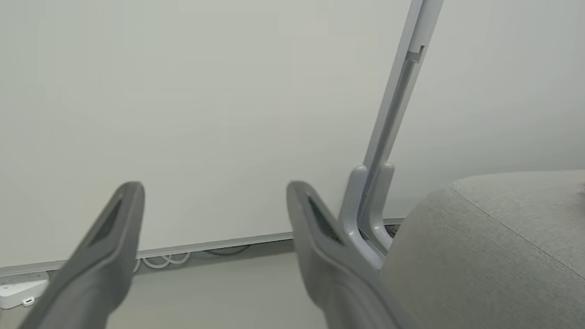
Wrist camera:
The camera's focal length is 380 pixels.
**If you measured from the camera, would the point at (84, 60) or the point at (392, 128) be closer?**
I'd say the point at (84, 60).

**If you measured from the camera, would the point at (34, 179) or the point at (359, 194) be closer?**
I'd say the point at (34, 179).

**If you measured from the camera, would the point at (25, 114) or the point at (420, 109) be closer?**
I'd say the point at (25, 114).

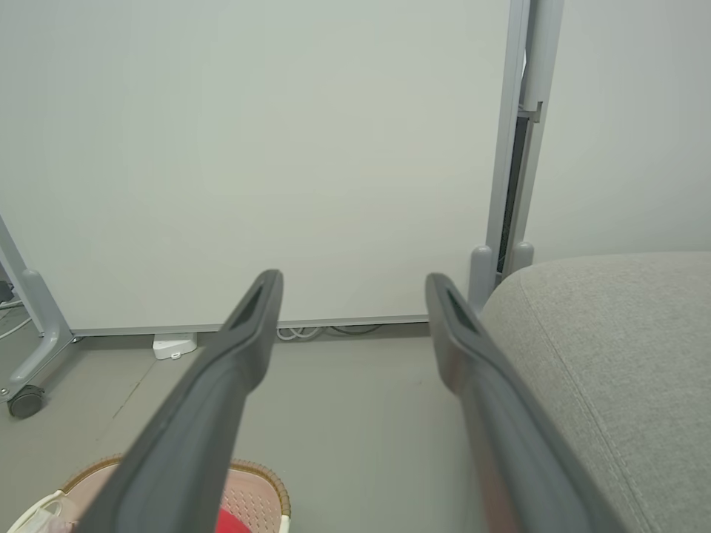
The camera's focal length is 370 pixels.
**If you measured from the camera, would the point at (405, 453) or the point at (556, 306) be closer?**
I'd say the point at (556, 306).

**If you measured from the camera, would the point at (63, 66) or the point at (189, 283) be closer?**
I'd say the point at (63, 66).

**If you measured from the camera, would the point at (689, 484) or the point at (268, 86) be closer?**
I'd say the point at (689, 484).

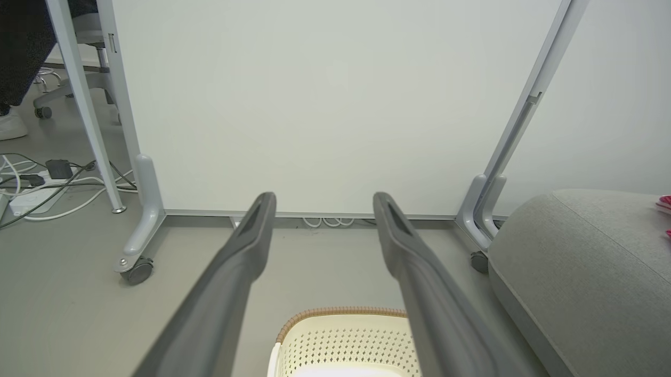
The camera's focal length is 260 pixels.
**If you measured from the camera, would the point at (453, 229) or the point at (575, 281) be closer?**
I'd say the point at (575, 281).

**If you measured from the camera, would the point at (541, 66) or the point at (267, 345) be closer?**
I'd say the point at (267, 345).

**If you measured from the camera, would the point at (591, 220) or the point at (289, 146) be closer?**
I'd say the point at (591, 220).

